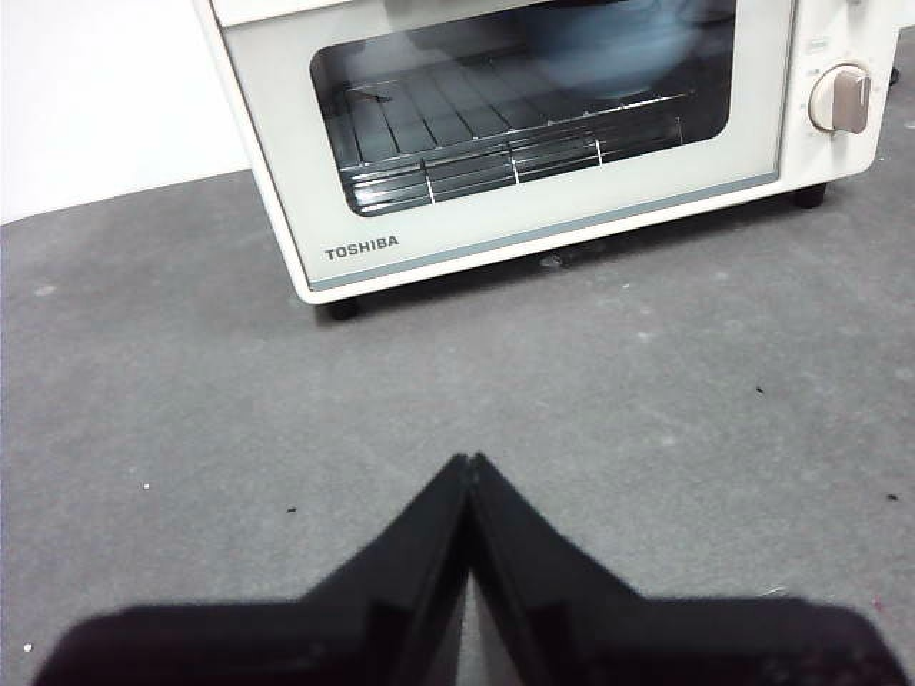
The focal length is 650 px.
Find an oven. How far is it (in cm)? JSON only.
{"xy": [496, 127], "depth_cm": 34.5}
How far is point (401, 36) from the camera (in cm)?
31.0
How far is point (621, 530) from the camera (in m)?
0.245
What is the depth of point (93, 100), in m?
0.618
